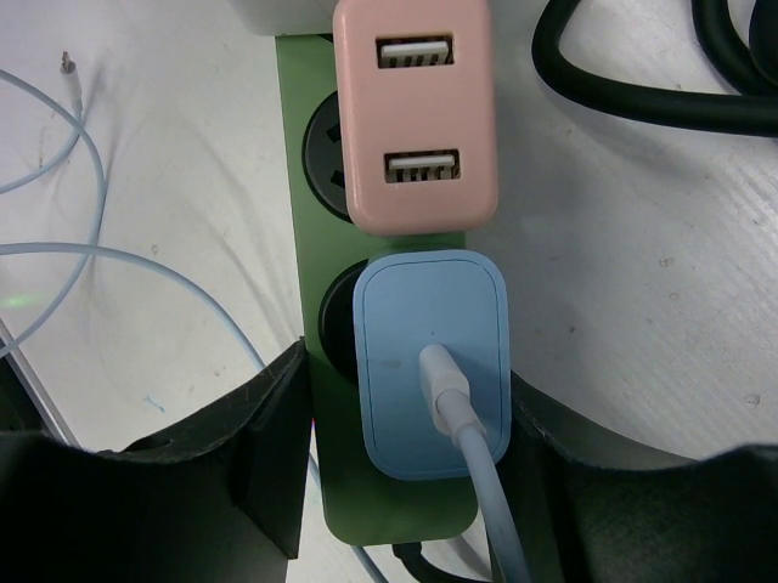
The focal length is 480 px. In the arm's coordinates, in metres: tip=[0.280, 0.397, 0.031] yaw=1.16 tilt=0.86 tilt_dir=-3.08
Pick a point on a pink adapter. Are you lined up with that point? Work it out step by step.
Pink adapter: at (411, 57)
Going straight down, the gripper lands at: (394, 356)
Error right in the image ≈ 0.027 m
Error up in the image ≈ 0.071 m
Image right, in the arm's axes = (cos(yaw), sin(yaw)) = (cos(1.16), sin(1.16)) = (0.399, 0.917)
Image up, in the arm's axes = (-sin(yaw), cos(yaw)) = (-0.917, 0.399)
Move = error right × image right + error up × image up = 0.027 × (0.399, 0.917) + 0.071 × (-0.917, 0.399) = (-0.054, 0.053) m
Target = tip + move = (0.280, 0.397) + (-0.054, 0.053) = (0.226, 0.450) m
Length of the move = √((-0.054)² + 0.053²) = 0.076 m
Lined up (within 0.02 m)? 0.076 ≥ 0.02, so no
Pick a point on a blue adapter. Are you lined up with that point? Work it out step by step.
Blue adapter: at (417, 300)
Going straight down, the gripper lands at: (394, 356)
Error right in the image ≈ 0.026 m
Error up in the image ≈ 0.025 m
Image right, in the arm's axes = (cos(yaw), sin(yaw)) = (cos(1.16), sin(1.16)) = (0.399, 0.917)
Image up, in the arm's axes = (-sin(yaw), cos(yaw)) = (-0.917, 0.399)
Move = error right × image right + error up × image up = 0.026 × (0.399, 0.917) + 0.025 × (-0.917, 0.399) = (-0.013, 0.034) m
Target = tip + move = (0.280, 0.397) + (-0.013, 0.034) = (0.267, 0.431) m
Length of the move = √((-0.013)² + 0.034²) = 0.036 m
Lined up (within 0.02 m)? 0.036 ≥ 0.02, so no
